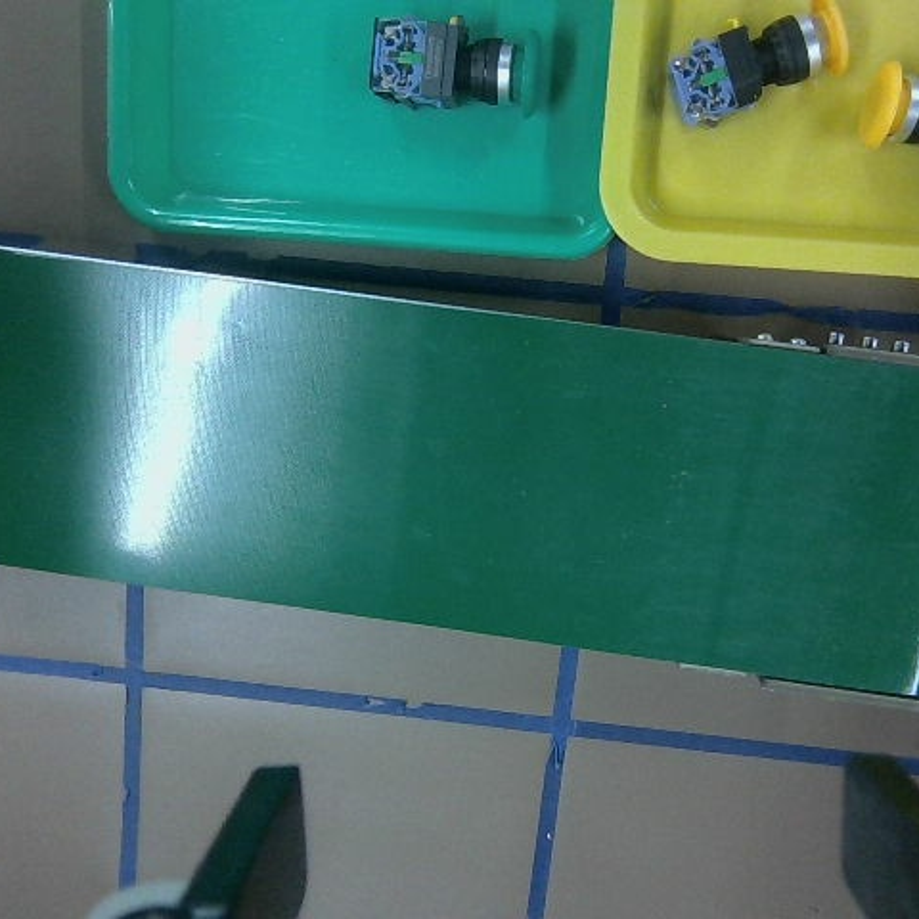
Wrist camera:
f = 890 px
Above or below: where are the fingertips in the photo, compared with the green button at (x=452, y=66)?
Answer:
below
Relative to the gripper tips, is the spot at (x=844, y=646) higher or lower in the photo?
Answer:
higher
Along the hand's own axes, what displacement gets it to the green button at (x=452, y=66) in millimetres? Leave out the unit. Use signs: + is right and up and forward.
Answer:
[-36, 217, 271]
